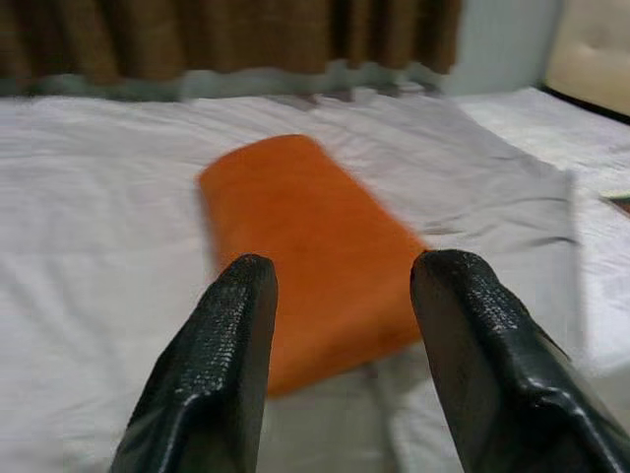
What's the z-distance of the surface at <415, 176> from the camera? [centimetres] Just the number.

80.3

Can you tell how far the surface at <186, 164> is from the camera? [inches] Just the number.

32.3

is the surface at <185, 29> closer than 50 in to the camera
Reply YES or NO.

YES

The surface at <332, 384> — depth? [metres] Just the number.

0.401

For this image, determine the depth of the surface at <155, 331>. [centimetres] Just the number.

46.0

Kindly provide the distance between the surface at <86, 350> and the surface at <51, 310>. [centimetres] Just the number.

8.7

